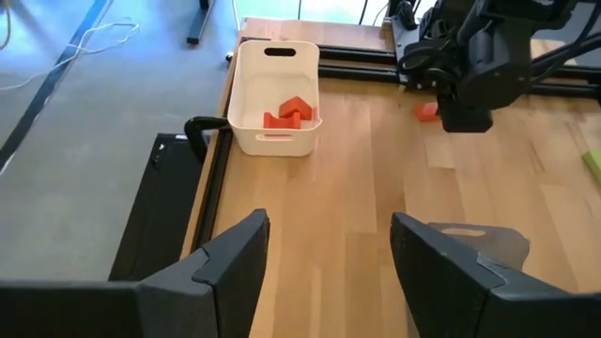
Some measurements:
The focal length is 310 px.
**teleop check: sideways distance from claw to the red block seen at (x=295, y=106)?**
left by 26 mm

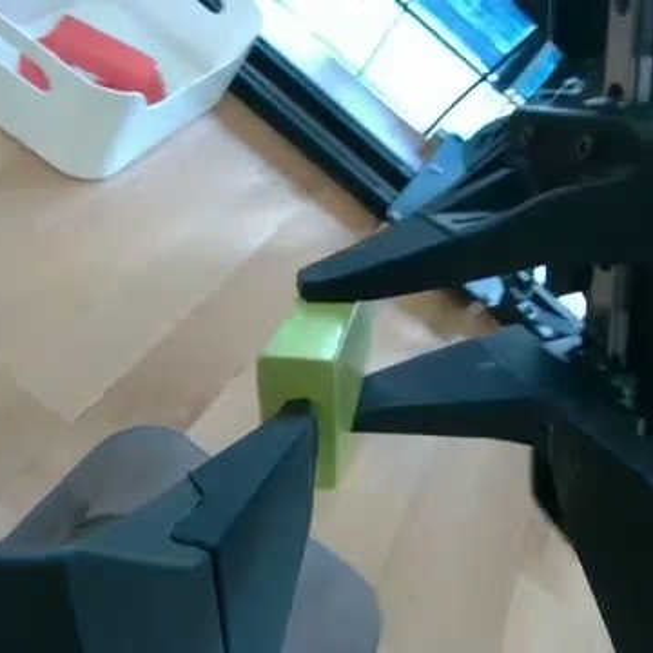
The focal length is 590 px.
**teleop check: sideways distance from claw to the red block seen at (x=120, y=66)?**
left by 173 mm

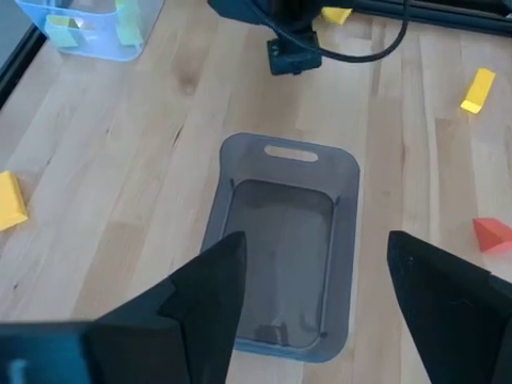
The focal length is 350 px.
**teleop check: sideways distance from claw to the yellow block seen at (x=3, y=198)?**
left by 324 mm

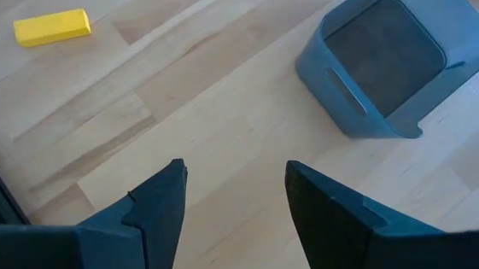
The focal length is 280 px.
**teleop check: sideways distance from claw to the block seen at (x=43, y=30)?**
left by 188 mm

